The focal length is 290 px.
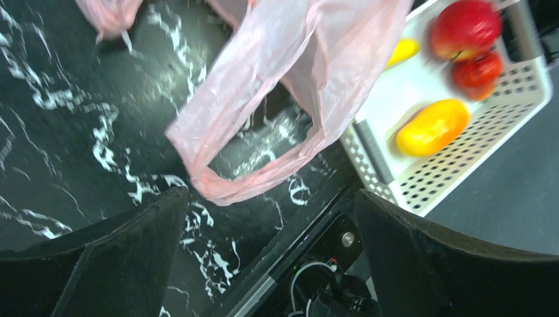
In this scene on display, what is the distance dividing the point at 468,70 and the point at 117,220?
0.48 m

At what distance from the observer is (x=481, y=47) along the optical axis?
368 mm

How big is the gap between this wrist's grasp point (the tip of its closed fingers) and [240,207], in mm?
202

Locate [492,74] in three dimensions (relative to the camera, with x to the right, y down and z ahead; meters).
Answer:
(0.308, -0.122, 0.397)

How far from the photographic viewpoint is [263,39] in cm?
20.4

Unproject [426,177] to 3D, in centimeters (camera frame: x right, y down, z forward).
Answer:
(20.7, 2.3, 38.4)

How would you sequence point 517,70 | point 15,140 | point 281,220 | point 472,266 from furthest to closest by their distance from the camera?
point 517,70
point 281,220
point 15,140
point 472,266

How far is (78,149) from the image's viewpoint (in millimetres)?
281

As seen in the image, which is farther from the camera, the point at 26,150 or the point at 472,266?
the point at 26,150

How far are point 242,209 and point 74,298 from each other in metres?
0.28

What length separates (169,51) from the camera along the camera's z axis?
0.30 m

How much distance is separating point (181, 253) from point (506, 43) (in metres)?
0.52

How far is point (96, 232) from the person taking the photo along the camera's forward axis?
87mm

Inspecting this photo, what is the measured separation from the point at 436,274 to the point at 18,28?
0.36 m

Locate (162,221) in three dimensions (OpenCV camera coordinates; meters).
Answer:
(-0.047, 0.025, 0.118)

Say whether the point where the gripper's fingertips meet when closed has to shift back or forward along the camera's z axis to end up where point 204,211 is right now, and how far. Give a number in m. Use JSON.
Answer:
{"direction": "forward", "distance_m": 0.180}

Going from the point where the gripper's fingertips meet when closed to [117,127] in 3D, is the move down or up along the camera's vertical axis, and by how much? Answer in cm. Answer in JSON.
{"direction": "up", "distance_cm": 5.3}

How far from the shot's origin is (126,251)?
0.298ft

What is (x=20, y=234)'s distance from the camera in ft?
0.89

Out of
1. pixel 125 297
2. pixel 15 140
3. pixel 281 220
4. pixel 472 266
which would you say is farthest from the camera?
pixel 281 220

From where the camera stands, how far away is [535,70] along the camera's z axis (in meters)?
0.39

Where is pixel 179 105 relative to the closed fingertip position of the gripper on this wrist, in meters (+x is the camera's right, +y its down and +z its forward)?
(-0.101, -0.078, 0.162)

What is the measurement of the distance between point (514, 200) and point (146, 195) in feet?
2.04

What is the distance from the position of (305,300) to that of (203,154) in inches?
8.60

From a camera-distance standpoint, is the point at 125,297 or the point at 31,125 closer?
the point at 125,297

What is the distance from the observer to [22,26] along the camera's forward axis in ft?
0.85

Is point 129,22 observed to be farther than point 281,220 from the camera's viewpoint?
No
